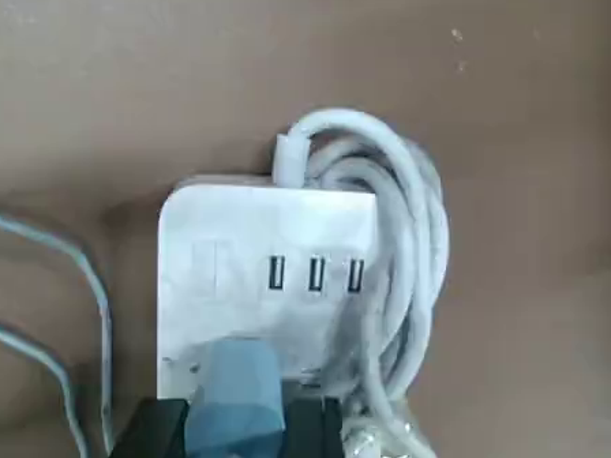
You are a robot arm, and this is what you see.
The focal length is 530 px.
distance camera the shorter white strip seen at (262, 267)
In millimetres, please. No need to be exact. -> 176 mm
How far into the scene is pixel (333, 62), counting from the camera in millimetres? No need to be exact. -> 207 mm
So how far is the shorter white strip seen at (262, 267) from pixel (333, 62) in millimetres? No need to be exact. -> 87 mm
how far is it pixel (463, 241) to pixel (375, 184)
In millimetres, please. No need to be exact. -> 85 mm
